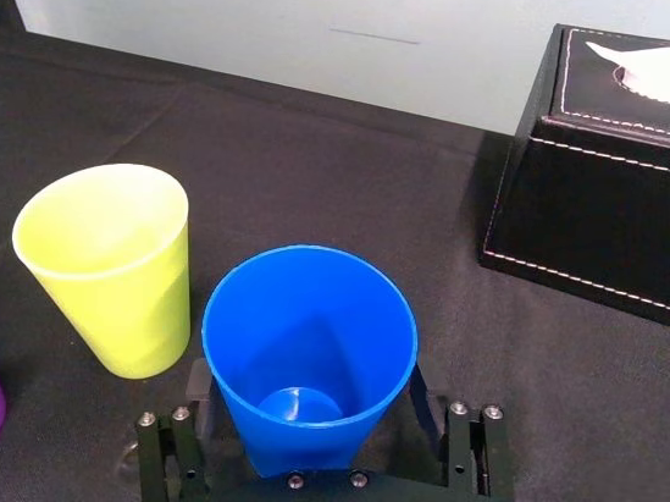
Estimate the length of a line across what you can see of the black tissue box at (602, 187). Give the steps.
Real size ≈ 14.4 cm
Opposite edges: (572, 294), (646, 38)
Size in pixels = √((646 - 572)² + (294 - 38)²) = 266 px
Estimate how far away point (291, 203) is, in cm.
31.2
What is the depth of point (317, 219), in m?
0.30
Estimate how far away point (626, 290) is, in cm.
24.0
